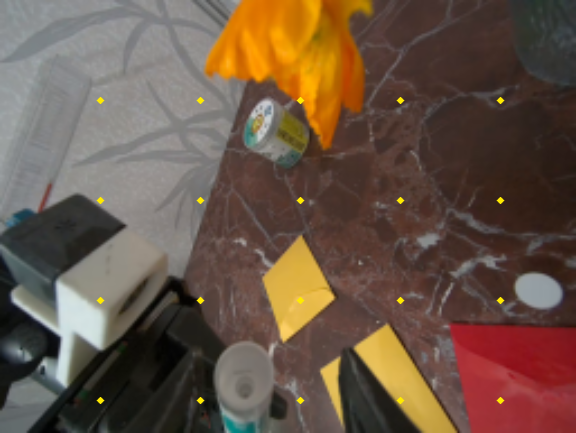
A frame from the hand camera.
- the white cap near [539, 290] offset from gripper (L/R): 19.6 cm right
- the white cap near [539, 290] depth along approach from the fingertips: 7.6 cm
